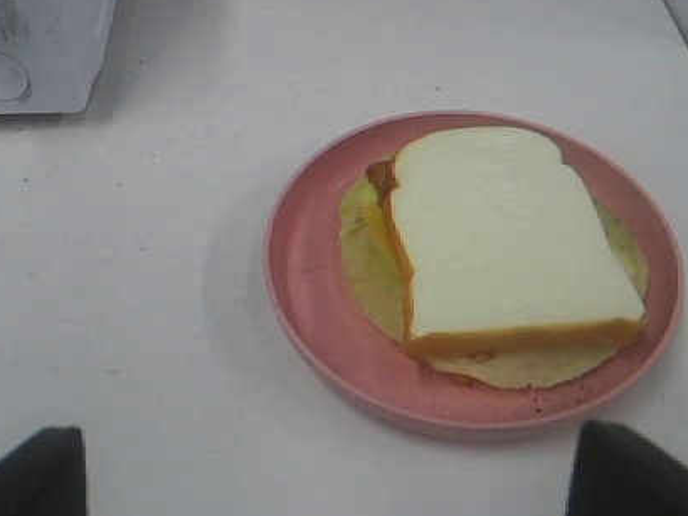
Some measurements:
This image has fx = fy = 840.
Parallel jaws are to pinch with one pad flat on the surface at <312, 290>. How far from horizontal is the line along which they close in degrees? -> About 89 deg.
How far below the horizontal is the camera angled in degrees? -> About 50 deg.
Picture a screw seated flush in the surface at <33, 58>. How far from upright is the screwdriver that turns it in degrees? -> About 89 deg.
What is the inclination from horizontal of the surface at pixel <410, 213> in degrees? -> About 2 deg.
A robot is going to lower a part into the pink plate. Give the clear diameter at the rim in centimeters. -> About 19.5 centimetres.
